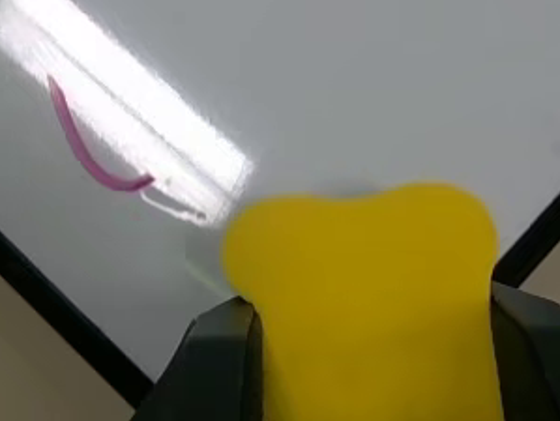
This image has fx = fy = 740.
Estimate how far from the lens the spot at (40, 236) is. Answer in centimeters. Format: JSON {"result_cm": 11}
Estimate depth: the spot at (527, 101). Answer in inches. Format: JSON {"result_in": 5}
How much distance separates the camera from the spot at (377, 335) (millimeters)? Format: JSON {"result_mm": 90}
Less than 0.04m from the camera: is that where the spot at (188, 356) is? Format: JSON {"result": false}
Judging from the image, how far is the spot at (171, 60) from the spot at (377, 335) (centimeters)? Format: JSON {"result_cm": 6}
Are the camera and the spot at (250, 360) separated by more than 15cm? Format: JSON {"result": false}
